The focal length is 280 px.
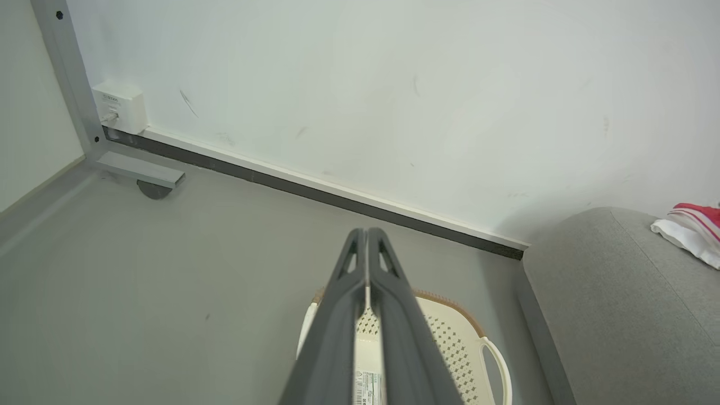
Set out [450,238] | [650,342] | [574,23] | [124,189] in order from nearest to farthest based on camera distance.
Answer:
1. [650,342]
2. [574,23]
3. [124,189]
4. [450,238]

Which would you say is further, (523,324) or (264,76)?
(523,324)

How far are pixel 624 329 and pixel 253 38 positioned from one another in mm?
833

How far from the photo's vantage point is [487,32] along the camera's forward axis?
48.7 cm

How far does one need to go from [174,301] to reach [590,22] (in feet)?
2.916

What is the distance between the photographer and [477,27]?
1.583 feet

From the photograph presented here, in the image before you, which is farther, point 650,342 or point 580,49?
point 580,49

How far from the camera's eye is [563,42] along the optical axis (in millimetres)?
484

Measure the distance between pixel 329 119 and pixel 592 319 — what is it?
0.648m

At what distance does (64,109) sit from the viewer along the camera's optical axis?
46.1 cm

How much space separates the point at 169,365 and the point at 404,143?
0.612 m

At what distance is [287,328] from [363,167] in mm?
407

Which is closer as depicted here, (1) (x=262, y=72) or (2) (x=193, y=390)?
(2) (x=193, y=390)

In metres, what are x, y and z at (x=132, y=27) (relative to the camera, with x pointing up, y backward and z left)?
(0.372, -0.519, 0.452)

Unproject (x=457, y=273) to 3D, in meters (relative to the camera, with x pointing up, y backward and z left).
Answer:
(-0.161, -0.748, -0.267)

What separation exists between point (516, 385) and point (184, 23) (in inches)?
38.82

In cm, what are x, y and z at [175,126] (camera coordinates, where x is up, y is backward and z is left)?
(21.3, -65.7, 44.8)

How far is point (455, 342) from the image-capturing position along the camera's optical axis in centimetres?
48.7

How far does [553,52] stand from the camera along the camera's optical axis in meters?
0.496

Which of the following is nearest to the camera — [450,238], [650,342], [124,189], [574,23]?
[650,342]

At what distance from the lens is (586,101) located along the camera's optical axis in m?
0.547

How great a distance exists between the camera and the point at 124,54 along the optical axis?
555 mm

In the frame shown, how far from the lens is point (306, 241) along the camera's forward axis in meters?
0.666
